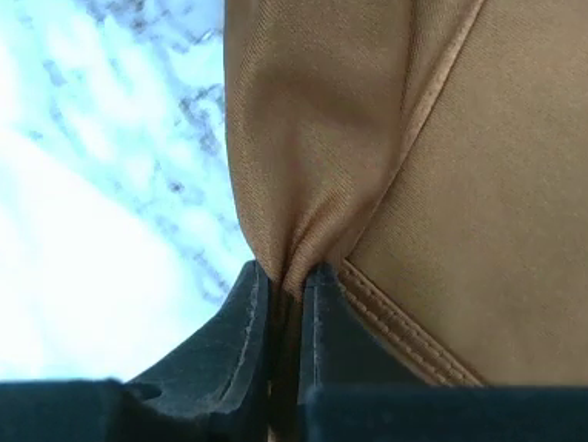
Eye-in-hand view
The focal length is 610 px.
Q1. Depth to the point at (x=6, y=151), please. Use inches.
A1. Its depth is about 7.5in.

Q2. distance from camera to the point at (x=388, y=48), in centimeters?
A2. About 13.2cm from the camera.

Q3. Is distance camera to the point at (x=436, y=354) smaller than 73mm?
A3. no

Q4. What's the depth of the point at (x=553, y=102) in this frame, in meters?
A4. Roughly 0.133m from the viewpoint.

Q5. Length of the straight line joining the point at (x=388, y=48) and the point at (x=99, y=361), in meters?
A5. Just about 0.131m.

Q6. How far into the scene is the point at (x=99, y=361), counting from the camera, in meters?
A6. Somewhere near 0.193m.

